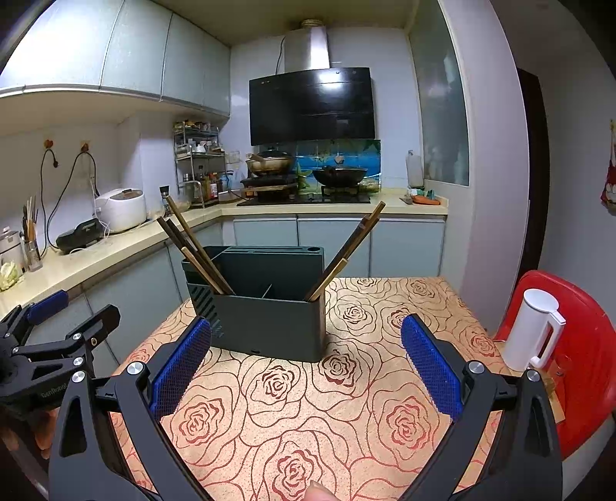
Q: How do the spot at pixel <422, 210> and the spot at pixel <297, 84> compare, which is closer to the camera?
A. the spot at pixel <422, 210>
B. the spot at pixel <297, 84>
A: A
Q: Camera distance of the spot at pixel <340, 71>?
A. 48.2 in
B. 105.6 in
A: A
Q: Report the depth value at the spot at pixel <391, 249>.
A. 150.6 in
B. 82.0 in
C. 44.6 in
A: C
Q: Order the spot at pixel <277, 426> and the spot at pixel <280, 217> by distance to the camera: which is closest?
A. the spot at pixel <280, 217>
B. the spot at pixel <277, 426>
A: B
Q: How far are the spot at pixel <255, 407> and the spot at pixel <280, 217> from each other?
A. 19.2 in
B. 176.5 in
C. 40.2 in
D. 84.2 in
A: C
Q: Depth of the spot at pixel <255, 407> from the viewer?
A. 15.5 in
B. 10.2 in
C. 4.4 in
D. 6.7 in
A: B
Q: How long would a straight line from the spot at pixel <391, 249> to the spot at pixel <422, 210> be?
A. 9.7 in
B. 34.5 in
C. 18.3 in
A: A
